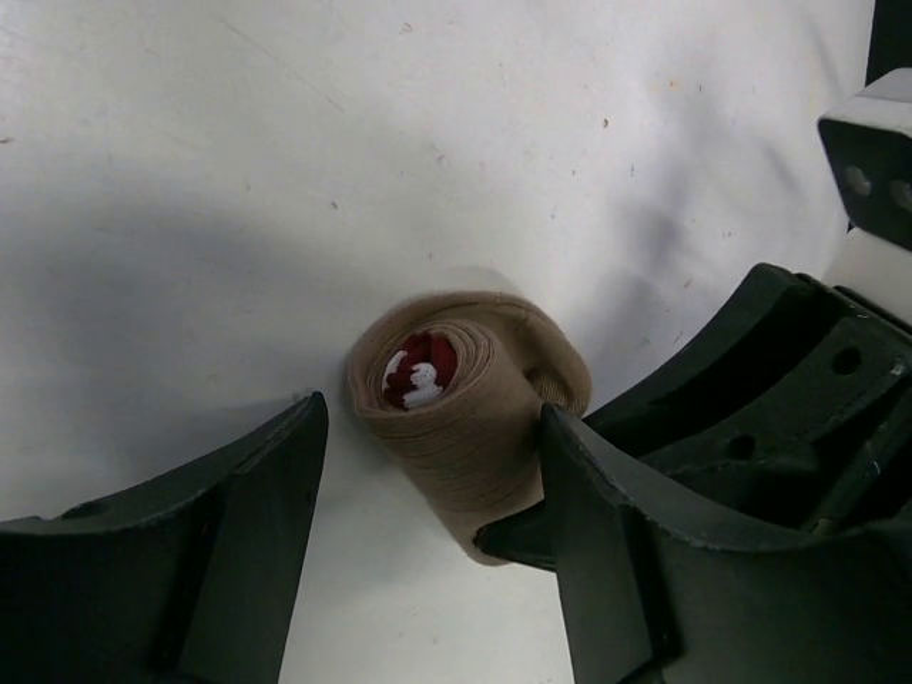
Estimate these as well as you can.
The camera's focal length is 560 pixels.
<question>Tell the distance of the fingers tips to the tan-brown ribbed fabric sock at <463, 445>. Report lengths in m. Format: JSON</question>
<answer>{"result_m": 0.013}</answer>
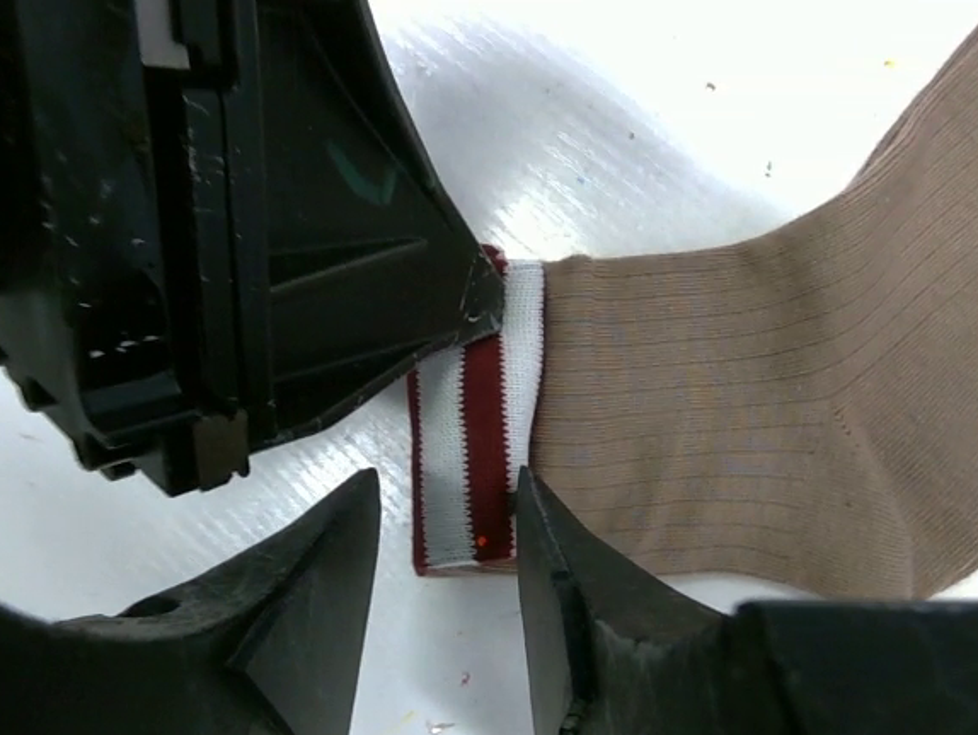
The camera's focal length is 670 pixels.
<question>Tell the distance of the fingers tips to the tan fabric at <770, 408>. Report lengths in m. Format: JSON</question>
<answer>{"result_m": 0.085}</answer>
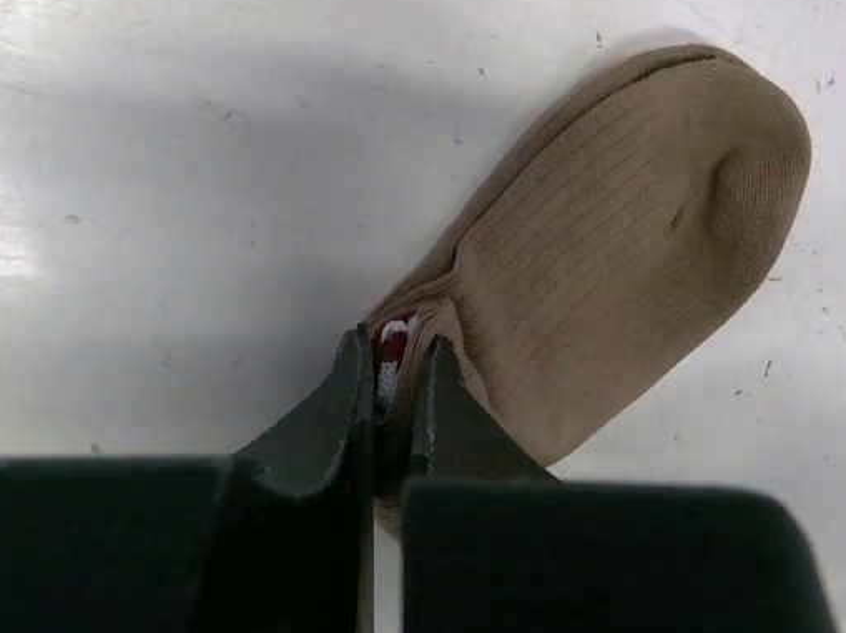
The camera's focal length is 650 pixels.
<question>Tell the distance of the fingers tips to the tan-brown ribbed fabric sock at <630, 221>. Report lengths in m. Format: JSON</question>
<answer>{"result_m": 0.072}</answer>
